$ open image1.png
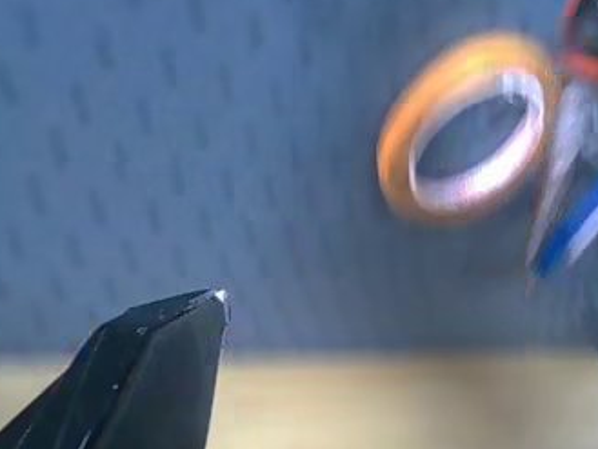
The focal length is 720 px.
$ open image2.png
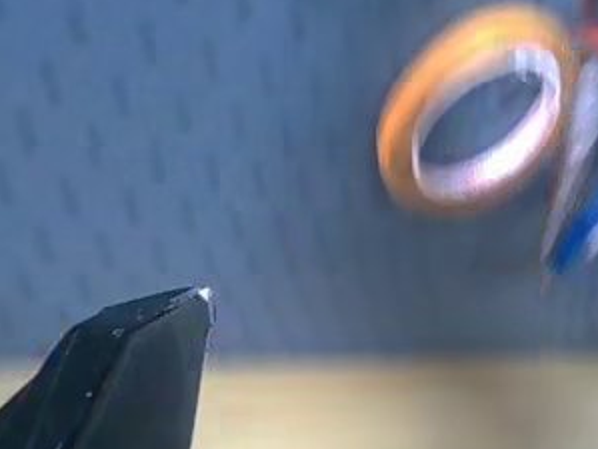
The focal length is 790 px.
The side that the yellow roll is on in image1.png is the right.
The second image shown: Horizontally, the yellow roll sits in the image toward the right.
